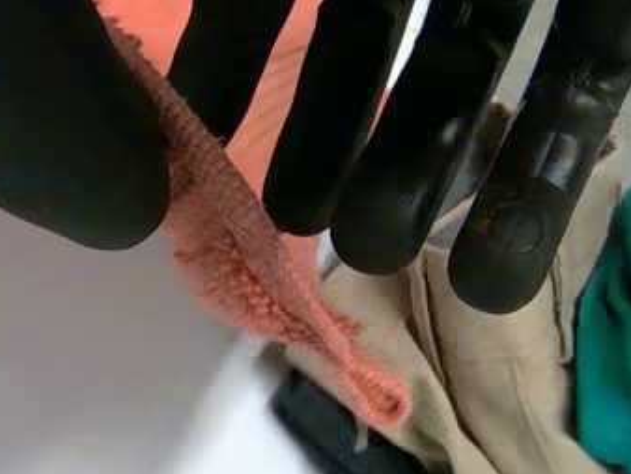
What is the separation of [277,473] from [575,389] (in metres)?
0.108

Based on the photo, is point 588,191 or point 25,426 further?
point 588,191

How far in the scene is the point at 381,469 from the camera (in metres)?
0.261

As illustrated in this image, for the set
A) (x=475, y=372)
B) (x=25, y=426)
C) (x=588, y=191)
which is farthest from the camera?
(x=588, y=191)

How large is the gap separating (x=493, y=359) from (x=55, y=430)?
13.9 cm

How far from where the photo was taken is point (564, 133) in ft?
0.392

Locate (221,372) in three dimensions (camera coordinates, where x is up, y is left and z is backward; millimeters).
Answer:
(-49, 34, -264)

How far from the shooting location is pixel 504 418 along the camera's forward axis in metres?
0.240

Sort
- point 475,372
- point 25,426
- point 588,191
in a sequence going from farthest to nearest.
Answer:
point 588,191 → point 475,372 → point 25,426

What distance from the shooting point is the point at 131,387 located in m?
0.232

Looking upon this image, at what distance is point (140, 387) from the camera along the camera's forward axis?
235 millimetres

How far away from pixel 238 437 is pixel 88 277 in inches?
3.06

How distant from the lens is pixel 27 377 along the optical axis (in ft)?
0.674

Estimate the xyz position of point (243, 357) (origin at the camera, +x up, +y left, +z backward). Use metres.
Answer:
(-0.046, 0.027, -0.276)

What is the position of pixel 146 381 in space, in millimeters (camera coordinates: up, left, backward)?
(-48, 56, -238)

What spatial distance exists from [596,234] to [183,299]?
0.172 metres

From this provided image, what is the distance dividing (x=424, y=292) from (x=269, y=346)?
0.071m

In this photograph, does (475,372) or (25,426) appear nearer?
(25,426)

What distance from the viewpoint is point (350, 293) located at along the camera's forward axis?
26.6 cm

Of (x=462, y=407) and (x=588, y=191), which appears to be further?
(x=588, y=191)

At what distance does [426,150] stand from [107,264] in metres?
0.152

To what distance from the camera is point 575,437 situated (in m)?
0.242

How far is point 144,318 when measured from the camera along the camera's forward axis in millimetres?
247
